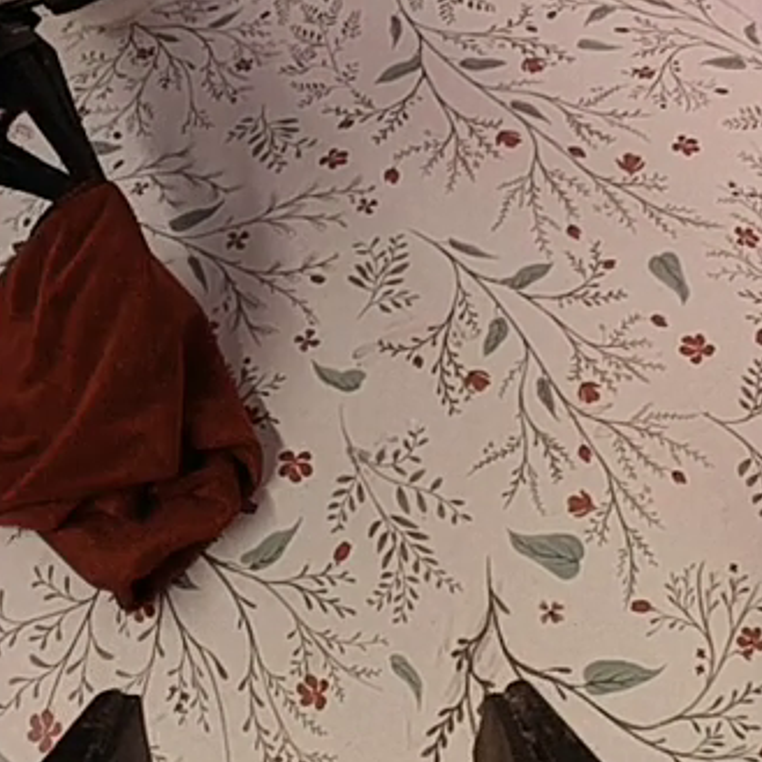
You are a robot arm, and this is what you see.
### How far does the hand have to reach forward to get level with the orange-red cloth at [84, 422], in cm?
Approximately 22.5 centimeters

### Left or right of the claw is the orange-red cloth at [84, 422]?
Left

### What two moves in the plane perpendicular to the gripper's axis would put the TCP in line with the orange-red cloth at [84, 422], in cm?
Left 9.6 centimeters / down 9.7 centimeters

